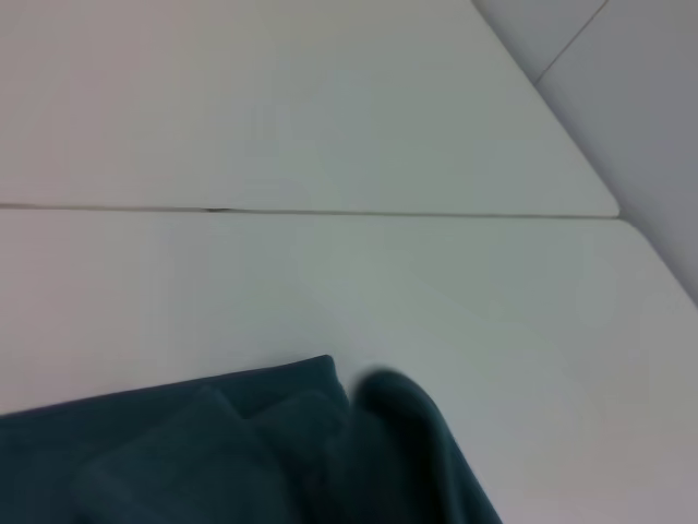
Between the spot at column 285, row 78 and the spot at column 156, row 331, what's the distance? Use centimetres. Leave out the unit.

26.5

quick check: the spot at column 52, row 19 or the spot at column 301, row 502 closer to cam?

spot at column 301, row 502

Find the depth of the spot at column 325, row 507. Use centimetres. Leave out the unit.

29.8

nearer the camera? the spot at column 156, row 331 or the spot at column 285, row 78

spot at column 156, row 331

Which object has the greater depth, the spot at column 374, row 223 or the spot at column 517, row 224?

spot at column 517, row 224

